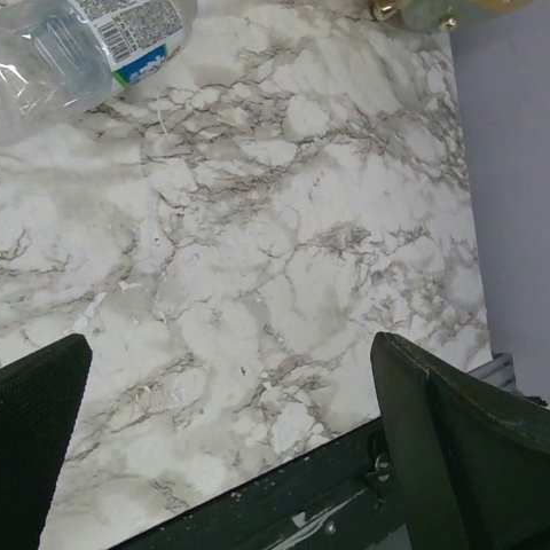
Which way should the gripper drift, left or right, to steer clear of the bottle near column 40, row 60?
right
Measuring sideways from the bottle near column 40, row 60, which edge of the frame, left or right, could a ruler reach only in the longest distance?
right
